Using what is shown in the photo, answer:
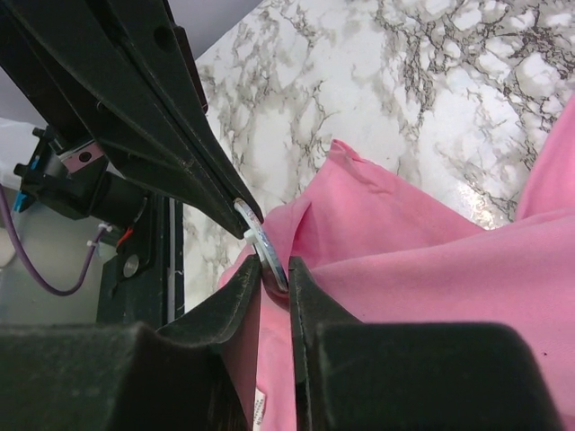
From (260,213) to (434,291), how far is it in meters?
0.136

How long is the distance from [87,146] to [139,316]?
0.949 ft

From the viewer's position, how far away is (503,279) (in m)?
0.203

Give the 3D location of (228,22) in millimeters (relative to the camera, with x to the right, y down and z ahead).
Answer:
(-101, -322, 579)

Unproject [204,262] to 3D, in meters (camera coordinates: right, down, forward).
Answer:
(-0.092, 0.049, 0.379)

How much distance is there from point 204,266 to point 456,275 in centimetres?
25.3

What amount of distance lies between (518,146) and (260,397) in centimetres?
26.1

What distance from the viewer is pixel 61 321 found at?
50.9 cm

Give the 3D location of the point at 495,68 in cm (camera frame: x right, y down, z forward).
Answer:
(15.8, -11.5, 26.8)

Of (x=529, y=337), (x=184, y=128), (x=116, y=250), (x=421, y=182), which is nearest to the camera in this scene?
(x=184, y=128)

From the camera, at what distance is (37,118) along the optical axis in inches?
25.72

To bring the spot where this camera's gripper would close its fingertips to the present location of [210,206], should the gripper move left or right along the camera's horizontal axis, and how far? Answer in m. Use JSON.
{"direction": "left", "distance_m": 0.027}

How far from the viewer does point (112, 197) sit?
0.440 metres

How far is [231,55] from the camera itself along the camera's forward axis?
524 millimetres

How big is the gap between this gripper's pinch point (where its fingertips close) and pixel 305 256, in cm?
14.2

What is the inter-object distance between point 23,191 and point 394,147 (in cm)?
39.7

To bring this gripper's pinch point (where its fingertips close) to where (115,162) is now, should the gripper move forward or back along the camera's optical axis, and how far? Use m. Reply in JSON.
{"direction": "forward", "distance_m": 0.022}

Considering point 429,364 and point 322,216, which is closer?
point 429,364

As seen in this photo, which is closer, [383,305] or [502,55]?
[383,305]

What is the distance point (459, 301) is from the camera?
0.216m

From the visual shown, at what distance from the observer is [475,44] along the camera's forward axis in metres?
0.287

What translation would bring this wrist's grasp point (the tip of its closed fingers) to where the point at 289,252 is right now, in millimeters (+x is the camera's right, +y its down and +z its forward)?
(6, 8, 131)

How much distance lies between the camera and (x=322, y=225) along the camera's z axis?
0.298m

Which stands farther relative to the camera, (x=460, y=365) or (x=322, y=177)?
(x=322, y=177)

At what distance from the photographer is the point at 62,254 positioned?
0.595 meters

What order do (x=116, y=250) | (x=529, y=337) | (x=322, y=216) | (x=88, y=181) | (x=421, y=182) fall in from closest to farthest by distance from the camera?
(x=529, y=337) → (x=421, y=182) → (x=322, y=216) → (x=88, y=181) → (x=116, y=250)

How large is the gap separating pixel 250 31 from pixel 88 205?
0.333m
